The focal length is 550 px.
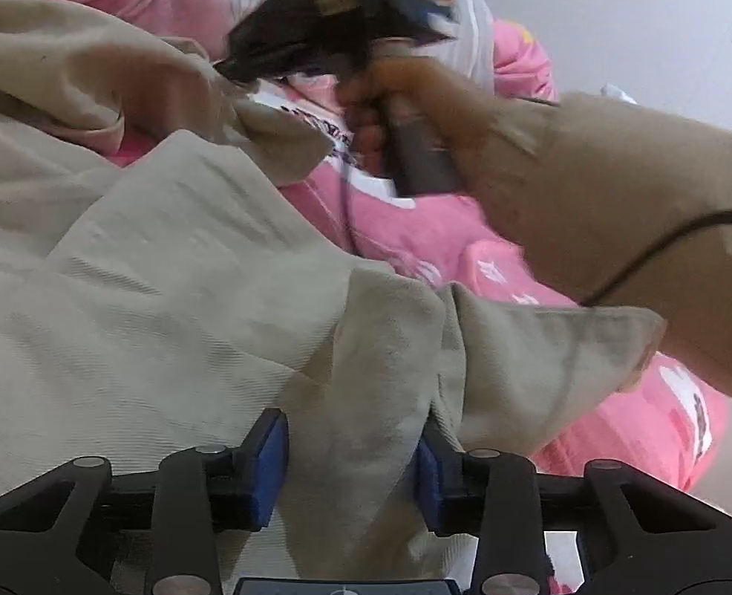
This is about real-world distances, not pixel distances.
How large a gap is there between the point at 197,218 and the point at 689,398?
62.5cm

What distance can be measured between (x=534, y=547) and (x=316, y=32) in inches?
11.85

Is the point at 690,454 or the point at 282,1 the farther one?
the point at 690,454

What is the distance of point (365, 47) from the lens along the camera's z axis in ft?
0.995

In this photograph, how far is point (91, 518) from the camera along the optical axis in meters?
0.074

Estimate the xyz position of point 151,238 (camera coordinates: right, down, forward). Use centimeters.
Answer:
(-6.9, -1.9, 17.0)

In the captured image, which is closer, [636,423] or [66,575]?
[66,575]

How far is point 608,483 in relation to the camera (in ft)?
0.289

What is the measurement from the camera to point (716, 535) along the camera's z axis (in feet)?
0.219

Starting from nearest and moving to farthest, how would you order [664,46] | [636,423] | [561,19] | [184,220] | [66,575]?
[66,575], [184,220], [636,423], [664,46], [561,19]

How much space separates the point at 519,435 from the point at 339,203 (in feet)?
0.976

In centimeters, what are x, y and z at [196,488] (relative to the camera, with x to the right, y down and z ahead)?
(-2.8, 3.2, 8.7)

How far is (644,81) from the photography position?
1518 millimetres

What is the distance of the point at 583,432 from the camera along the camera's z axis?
1.082 ft

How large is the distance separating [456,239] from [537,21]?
5.319 feet

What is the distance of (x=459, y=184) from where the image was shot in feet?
1.020

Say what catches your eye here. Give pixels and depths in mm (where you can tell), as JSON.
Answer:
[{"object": "beige sleeve", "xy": [716, 270]}, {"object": "bed", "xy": [627, 434], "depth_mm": 365}]

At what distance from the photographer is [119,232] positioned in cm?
16.4
